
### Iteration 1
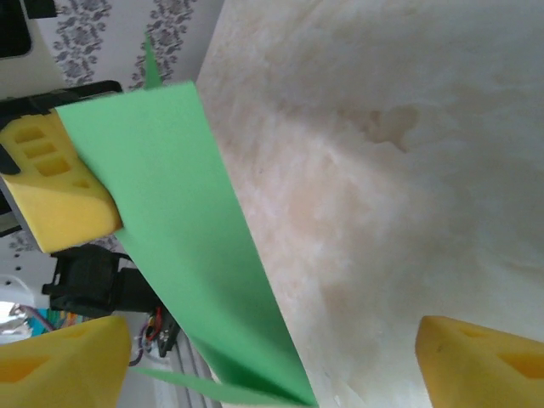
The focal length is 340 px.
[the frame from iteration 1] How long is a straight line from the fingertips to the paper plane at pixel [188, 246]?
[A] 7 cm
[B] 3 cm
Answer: [B] 3 cm

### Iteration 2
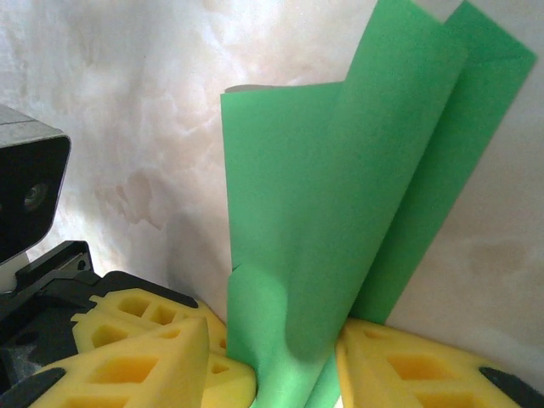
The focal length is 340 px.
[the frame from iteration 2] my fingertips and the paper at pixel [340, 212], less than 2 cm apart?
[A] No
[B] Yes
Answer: [A] No
